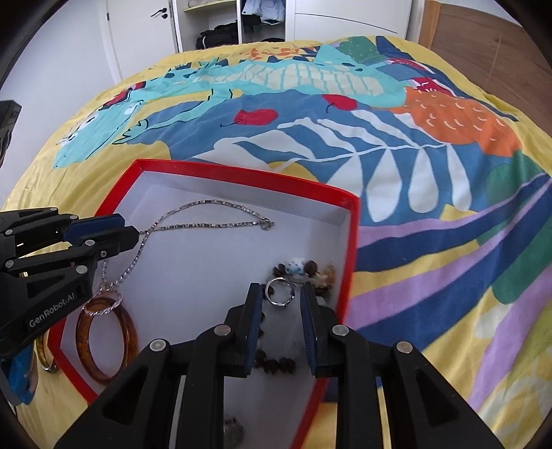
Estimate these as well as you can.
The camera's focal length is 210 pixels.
From where the picture was taken, pixel (x=459, y=185) is about 17.7 cm away.
From the viewpoint of this photo, pixel (x=244, y=264) is 15.1 cm away.
Between pixel (x=204, y=109) and pixel (x=319, y=308), the nearer to the camera turns out to be pixel (x=319, y=308).
Ranking pixel (x=362, y=172) and pixel (x=194, y=179) by depth, the farther comes out as pixel (x=362, y=172).
Measured from the camera, pixel (x=454, y=184) is 17.9 cm away.
